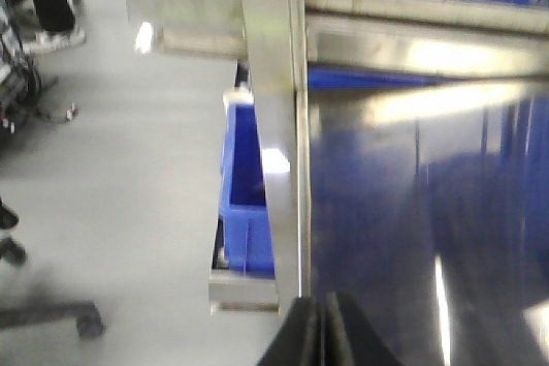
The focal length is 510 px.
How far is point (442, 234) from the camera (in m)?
0.405
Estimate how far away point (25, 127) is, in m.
1.799
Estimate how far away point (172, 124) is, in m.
1.812
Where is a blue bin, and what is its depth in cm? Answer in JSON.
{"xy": [249, 244], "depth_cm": 91.7}
